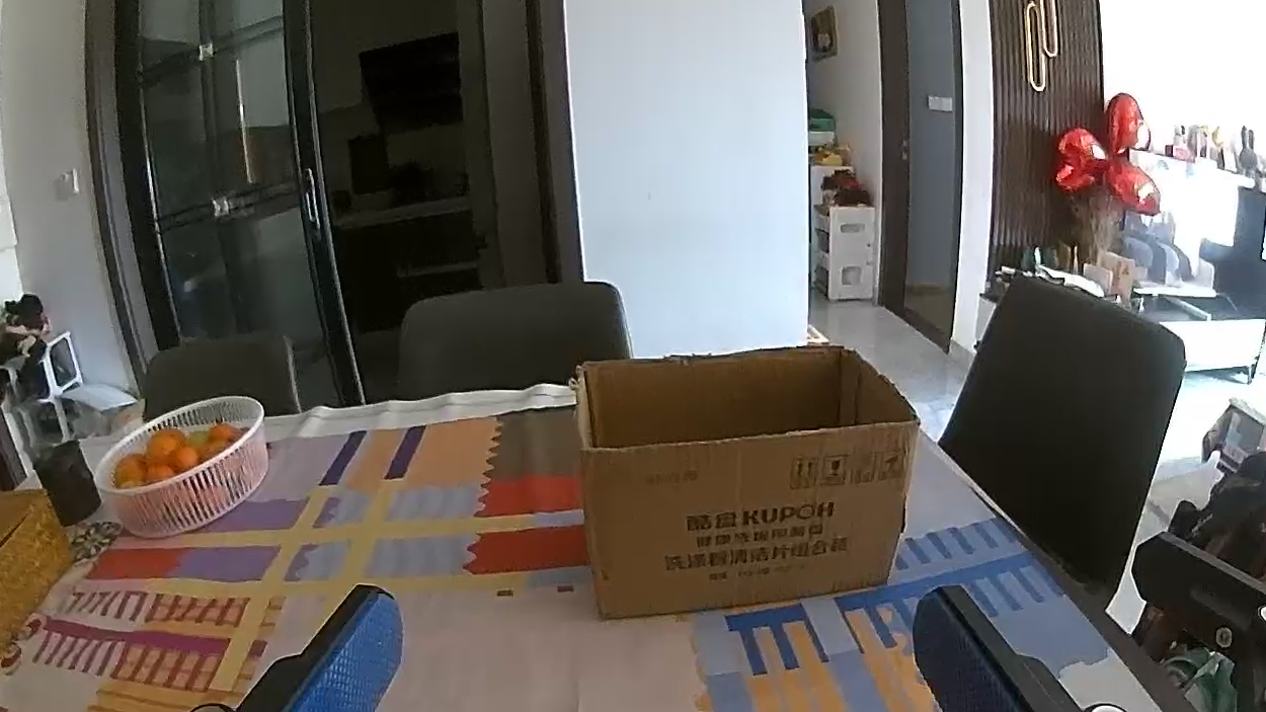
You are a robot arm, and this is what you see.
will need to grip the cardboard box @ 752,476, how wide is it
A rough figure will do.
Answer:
22 cm
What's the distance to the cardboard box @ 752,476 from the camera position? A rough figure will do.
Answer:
40 cm
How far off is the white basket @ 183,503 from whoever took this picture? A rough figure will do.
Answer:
54 cm
